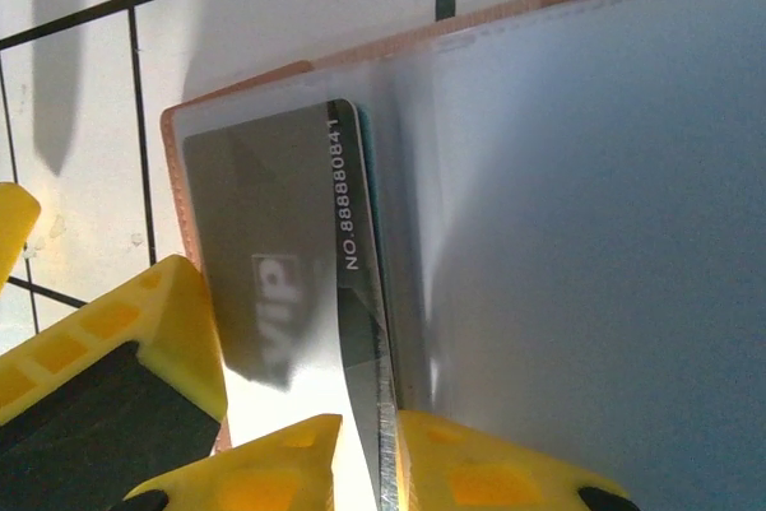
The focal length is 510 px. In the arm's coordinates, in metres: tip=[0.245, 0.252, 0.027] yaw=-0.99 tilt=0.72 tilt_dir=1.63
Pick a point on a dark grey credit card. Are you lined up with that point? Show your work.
Dark grey credit card: pixel (269, 222)
Where the gripper would land, going straight down: (399, 417)
Gap right in the picture: about -0.031 m
Gap up in the picture: about 0.038 m
Picture right, in the arm's axes = (cos(yaw), sin(yaw)) = (cos(-0.99), sin(-0.99)) = (0.549, -0.836)
Picture up, in the arm's axes = (-sin(yaw), cos(yaw)) = (0.836, 0.549)
Move = gap right * picture right + gap up * picture up = -0.031 * (0.549, -0.836) + 0.038 * (0.836, 0.549) = (0.015, 0.047) m
Target = tip + move = (0.245, 0.252) + (0.015, 0.047) = (0.260, 0.299) m
Length of the move = sqrt(0.015^2 + 0.047^2) = 0.049 m
Lined up (within 0.02 m)? 0.049 >= 0.02, so no
